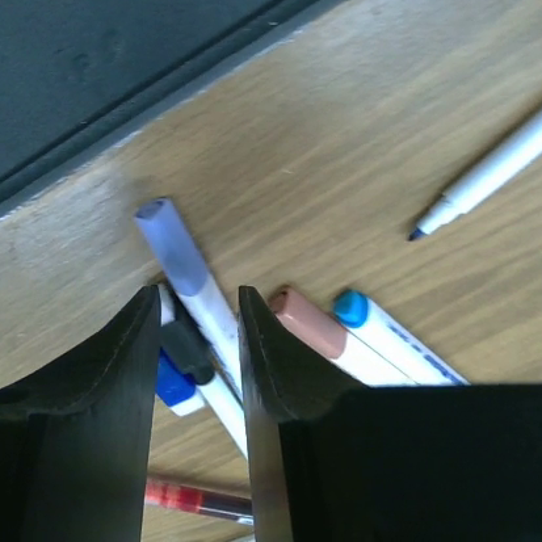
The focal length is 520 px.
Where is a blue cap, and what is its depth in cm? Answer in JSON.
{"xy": [351, 309], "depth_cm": 17.5}
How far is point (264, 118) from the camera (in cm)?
14.8
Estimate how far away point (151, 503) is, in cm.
21.8
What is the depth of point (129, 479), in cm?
9.7
